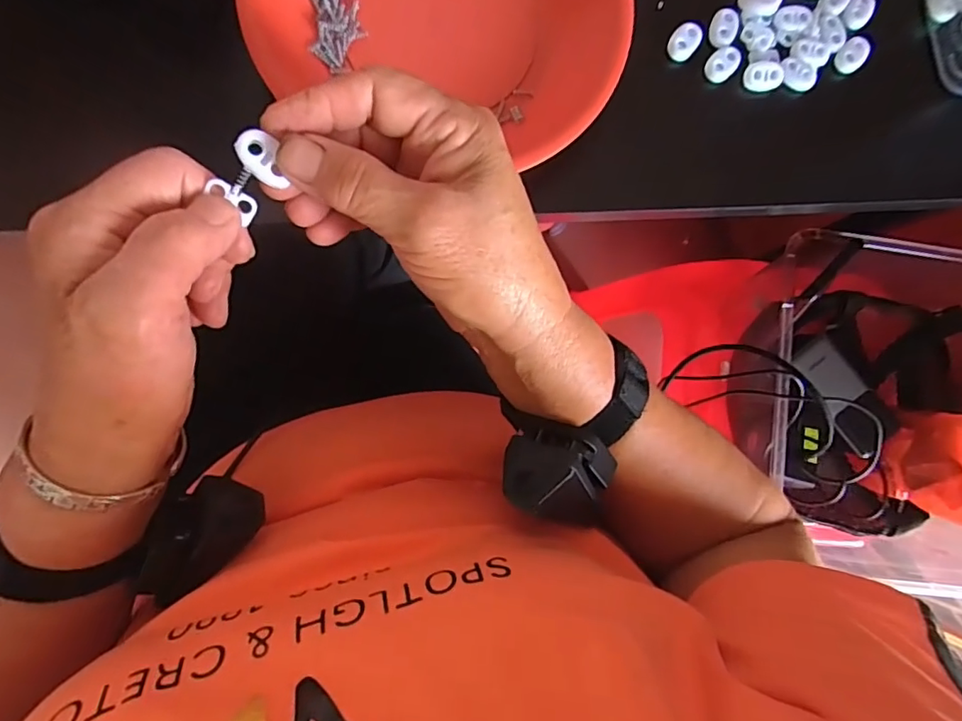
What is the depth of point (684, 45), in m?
0.305
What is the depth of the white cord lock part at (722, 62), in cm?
31.1
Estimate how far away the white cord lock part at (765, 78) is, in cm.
31.2
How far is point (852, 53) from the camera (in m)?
0.313
